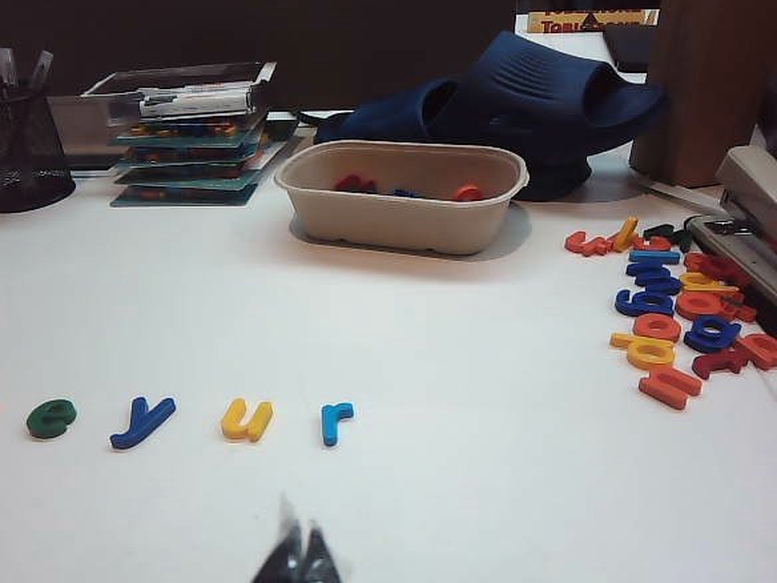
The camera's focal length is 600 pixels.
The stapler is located 43.0 cm from the end effector's fingertips.
